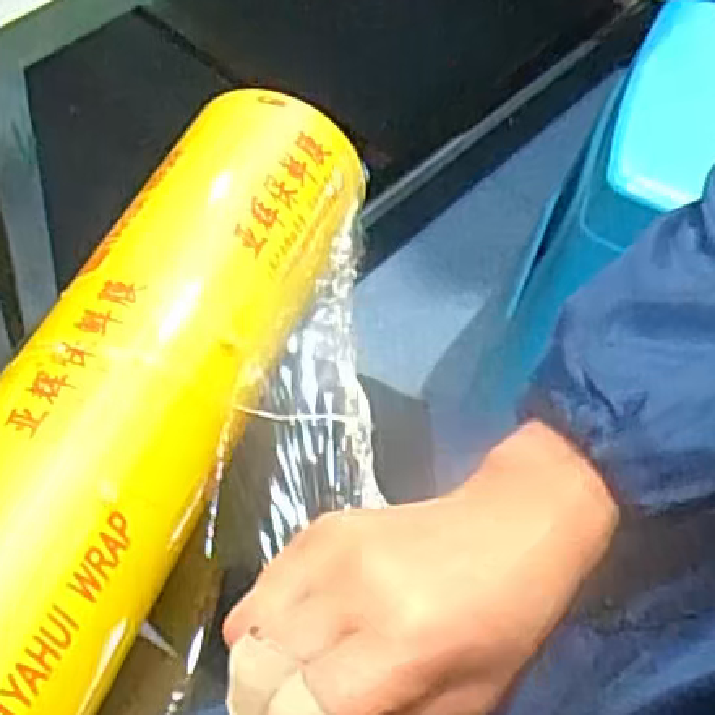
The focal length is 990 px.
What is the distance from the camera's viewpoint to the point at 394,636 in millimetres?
314

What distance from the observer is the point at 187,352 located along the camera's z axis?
0.418 metres

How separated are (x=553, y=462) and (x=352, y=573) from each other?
0.301 ft

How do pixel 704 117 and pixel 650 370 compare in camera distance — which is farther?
pixel 704 117

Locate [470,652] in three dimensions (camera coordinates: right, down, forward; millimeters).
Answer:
(34, 90, 319)

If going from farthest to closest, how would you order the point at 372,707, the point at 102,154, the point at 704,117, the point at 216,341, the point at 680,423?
1. the point at 704,117
2. the point at 102,154
3. the point at 216,341
4. the point at 680,423
5. the point at 372,707

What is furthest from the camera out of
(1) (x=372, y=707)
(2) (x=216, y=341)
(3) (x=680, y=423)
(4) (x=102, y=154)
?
(4) (x=102, y=154)

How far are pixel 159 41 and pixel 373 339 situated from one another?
26.38 inches

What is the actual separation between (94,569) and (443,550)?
5.19 inches

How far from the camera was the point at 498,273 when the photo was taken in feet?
4.622

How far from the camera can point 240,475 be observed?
45.1cm

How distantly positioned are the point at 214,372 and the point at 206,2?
0.410m

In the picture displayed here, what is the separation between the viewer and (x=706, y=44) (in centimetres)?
114.7

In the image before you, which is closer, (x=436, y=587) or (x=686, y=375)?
(x=436, y=587)

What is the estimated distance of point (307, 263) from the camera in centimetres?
48.2

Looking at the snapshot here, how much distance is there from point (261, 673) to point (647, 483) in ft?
0.493

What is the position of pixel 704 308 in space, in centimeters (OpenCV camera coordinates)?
(12.4, -1.8, 37.9)

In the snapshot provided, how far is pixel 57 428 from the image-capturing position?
15.32 inches

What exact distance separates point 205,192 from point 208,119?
6.5 centimetres

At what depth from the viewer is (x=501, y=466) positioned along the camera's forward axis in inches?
14.86

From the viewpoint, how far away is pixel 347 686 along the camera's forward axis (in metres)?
0.307

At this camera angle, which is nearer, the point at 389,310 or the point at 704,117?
the point at 704,117

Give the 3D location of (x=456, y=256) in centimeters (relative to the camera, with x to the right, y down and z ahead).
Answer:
(13.8, -14.5, 144.6)
